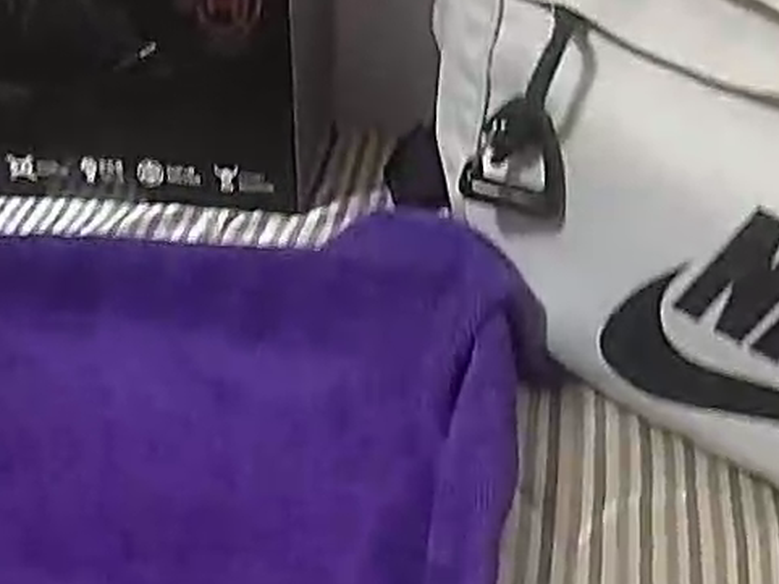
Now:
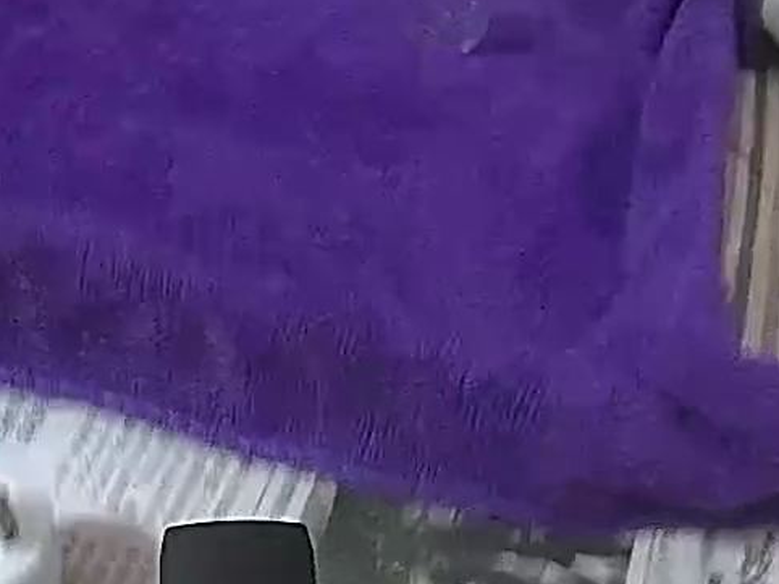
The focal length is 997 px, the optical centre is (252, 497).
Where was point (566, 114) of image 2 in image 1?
[369, 507]
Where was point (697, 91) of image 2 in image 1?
[473, 492]
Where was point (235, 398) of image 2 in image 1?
out of view
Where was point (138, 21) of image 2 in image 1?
out of view
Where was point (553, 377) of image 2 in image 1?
out of view
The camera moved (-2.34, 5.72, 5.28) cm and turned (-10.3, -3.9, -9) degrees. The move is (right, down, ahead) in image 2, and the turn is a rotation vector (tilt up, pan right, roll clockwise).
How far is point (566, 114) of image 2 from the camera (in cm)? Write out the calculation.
In image 1: (369, 507)
Lens distortion: too large to triangulate
Estimated depth ≈ 23.6 cm
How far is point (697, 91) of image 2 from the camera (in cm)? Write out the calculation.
In image 1: (473, 492)
Lens distortion: too large to triangulate
Estimated depth ≈ 20.0 cm
